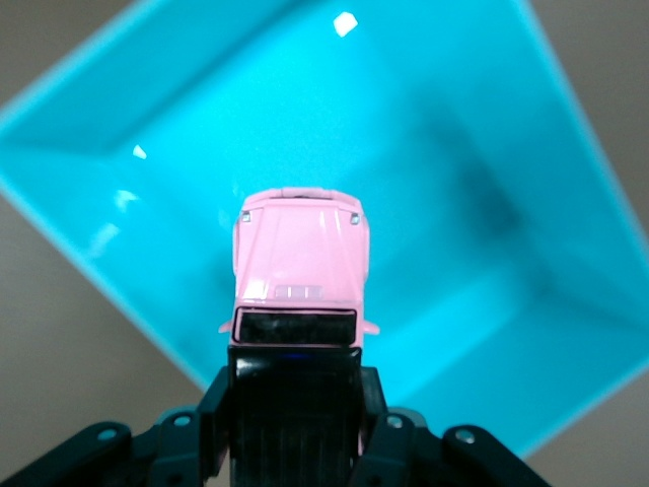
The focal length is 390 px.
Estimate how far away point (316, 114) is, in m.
0.28
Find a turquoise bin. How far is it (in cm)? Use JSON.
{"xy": [433, 111], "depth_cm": 28.9}
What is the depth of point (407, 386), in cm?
33.6
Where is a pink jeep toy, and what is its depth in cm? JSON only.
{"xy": [300, 237], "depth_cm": 14.3}
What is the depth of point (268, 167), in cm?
28.3
